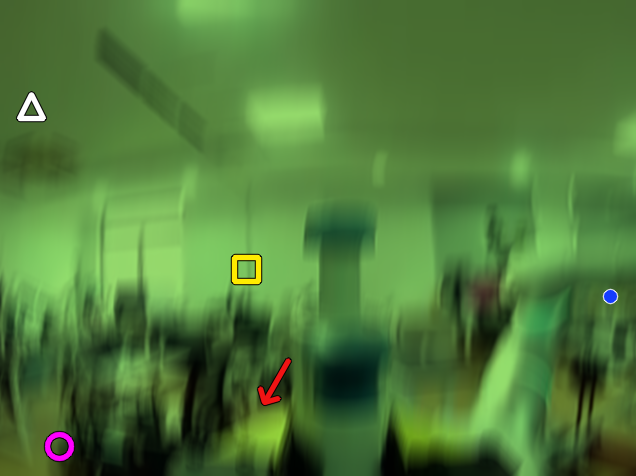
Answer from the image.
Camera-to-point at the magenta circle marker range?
Around 2.08 m
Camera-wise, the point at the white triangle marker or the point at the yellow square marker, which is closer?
The point at the white triangle marker
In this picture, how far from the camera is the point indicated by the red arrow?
Around 3.57 m
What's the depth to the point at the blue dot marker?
Around 0.47 m
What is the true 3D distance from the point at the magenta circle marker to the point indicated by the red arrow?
Around 2.06 m
